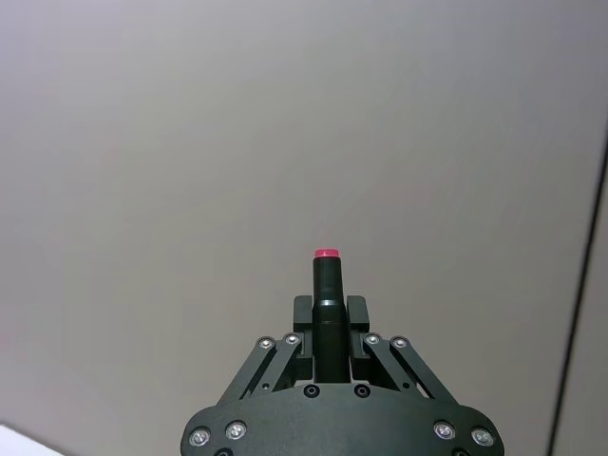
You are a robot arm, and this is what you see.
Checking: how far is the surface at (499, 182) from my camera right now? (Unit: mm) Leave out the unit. 256
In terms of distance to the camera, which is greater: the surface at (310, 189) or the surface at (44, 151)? surface at (44, 151)
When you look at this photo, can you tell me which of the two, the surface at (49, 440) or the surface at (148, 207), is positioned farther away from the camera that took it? surface at (49, 440)
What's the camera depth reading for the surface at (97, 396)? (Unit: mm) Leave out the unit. 409
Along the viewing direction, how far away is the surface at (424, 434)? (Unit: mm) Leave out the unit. 101
